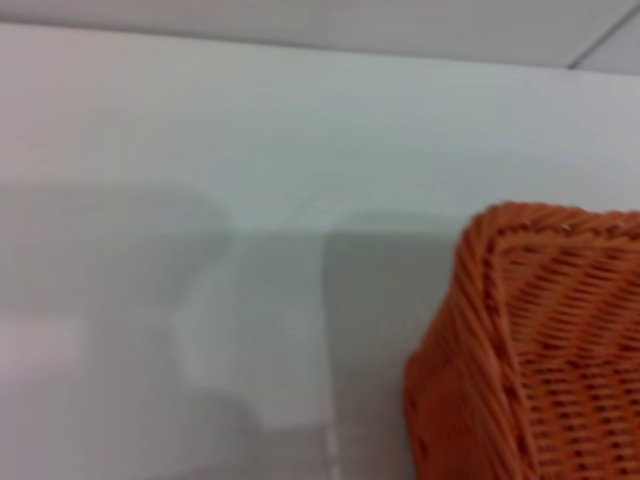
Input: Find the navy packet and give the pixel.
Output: I can't spot any navy packet.
